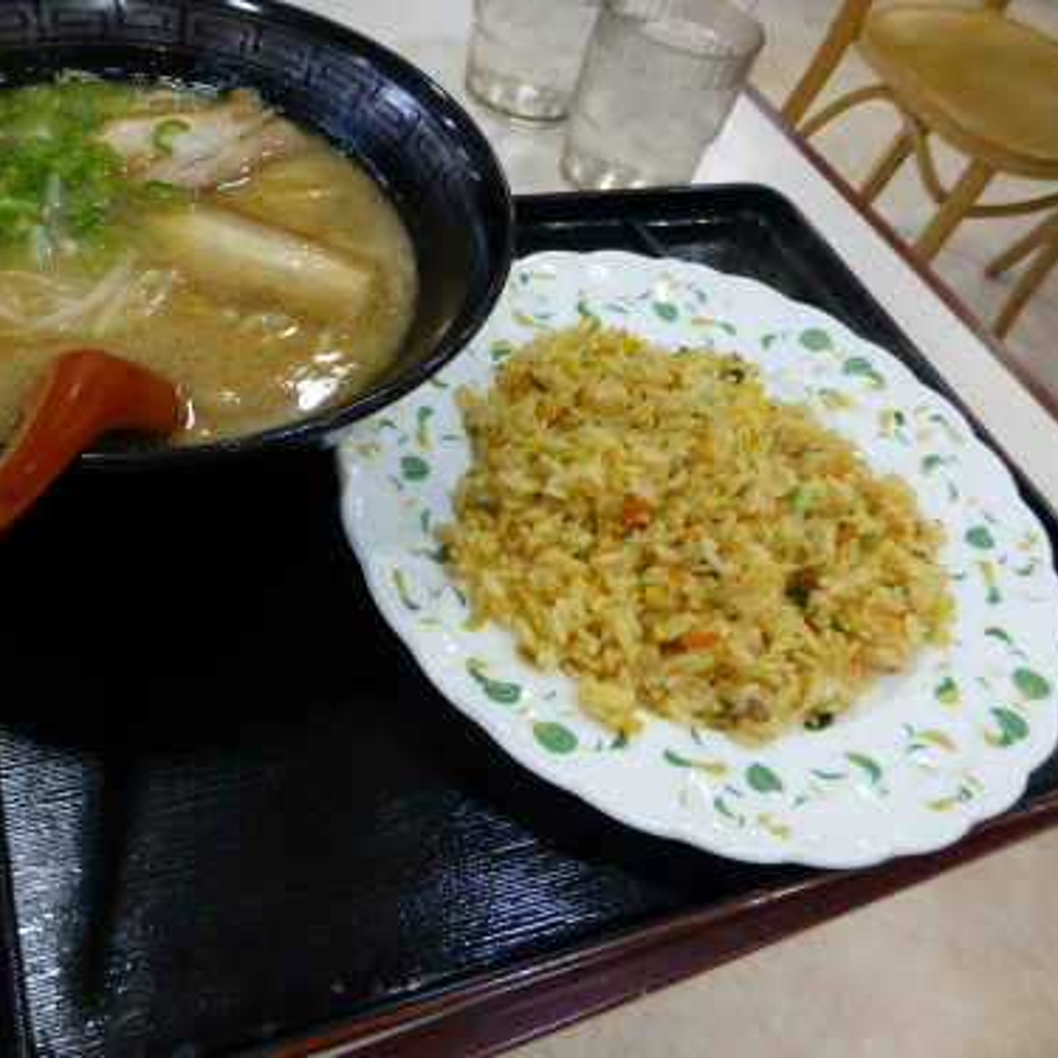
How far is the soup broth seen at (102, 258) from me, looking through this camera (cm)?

38.7 cm

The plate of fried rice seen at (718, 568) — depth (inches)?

14.8 in

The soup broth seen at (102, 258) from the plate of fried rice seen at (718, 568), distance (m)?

0.216 m

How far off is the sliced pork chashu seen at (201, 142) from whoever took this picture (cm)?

42.0 cm

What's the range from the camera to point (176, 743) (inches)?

13.5 in

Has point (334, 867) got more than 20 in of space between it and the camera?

No

